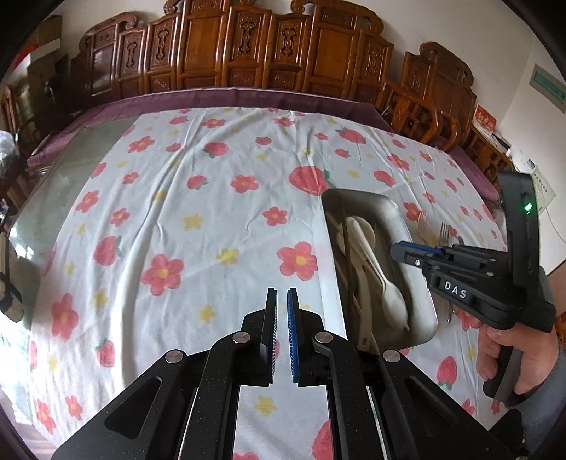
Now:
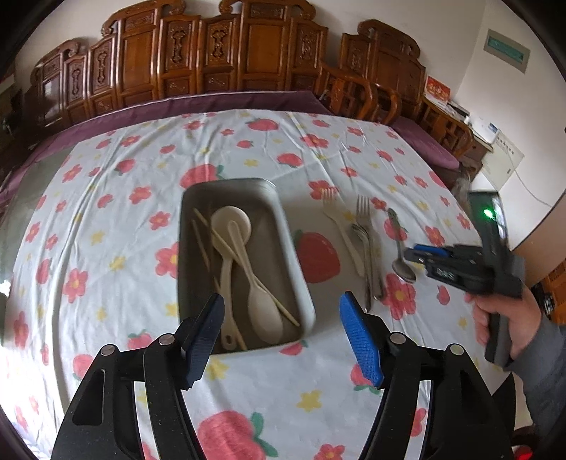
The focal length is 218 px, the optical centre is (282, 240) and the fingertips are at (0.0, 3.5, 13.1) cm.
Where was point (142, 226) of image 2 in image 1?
[255, 219]
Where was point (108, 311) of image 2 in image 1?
[218, 310]
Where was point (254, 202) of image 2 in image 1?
[369, 215]
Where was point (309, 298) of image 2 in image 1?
[432, 306]
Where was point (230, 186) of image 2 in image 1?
[356, 196]
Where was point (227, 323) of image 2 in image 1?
[365, 327]
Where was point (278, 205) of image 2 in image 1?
[399, 222]
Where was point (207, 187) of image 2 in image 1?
[338, 194]
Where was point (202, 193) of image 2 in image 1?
[333, 198]
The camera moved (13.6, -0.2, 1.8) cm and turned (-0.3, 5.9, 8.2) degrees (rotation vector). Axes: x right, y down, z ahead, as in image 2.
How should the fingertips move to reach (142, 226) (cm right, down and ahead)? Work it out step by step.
Same point in image 1: (255, 219)
Lens distortion: too large to triangulate
Estimated depth ≈ 27.5 cm
Right of the camera ≈ -20.8 cm
Down from the camera ≈ -2.1 cm
Offset = (right, down, depth) − fingertips = (-20.8, -2.1, 27.5) − (0.0, 3.5, 13.1) = (-20.8, -5.6, 14.4) cm
Between the fingers? no
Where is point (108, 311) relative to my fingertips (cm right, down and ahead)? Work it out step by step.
Same point in image 1: (218, 310)
Lens distortion: too large to triangulate
Estimated depth ≈ 19.6 cm
Right of the camera ≈ -21.7 cm
Down from the camera ≈ 8.8 cm
Offset = (right, down, depth) − fingertips = (-21.7, 8.8, 19.6) − (0.0, 3.5, 13.1) = (-21.7, 5.3, 6.5) cm
Between the fingers? no
